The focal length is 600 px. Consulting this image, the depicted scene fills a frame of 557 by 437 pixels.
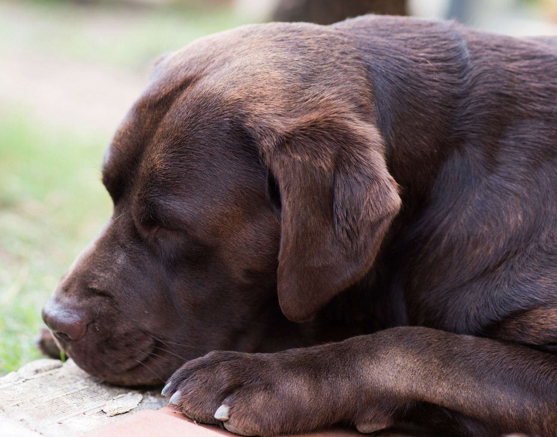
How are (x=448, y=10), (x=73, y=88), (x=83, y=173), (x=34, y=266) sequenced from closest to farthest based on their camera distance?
(x=34, y=266) < (x=83, y=173) < (x=448, y=10) < (x=73, y=88)

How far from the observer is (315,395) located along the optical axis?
2230 millimetres

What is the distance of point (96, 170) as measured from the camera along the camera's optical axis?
6375mm

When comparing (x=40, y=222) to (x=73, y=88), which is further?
(x=73, y=88)

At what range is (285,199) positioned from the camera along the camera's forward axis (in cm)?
227

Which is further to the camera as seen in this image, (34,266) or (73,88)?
(73,88)

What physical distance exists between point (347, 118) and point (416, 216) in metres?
0.61

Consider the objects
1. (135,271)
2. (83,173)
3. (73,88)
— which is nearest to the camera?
(135,271)

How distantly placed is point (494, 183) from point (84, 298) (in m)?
1.85

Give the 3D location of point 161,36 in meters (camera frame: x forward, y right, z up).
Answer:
(12.49, -2.44, 3.78)

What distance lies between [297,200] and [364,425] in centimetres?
90

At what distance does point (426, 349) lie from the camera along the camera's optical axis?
2.33m

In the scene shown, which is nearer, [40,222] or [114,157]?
[114,157]

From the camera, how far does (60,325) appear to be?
2615mm

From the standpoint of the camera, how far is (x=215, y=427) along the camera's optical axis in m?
2.19

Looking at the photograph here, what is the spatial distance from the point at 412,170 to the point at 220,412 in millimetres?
1319

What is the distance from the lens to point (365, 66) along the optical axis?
269 cm

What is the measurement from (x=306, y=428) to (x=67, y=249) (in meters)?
3.04

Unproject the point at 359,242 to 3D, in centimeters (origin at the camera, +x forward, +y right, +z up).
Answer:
(225, 30, -9)

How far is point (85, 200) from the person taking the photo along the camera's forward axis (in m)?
5.77

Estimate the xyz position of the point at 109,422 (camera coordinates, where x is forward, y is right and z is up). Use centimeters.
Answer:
(228, -64, -77)

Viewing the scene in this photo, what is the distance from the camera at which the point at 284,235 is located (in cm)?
227

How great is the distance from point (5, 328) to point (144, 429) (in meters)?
1.73
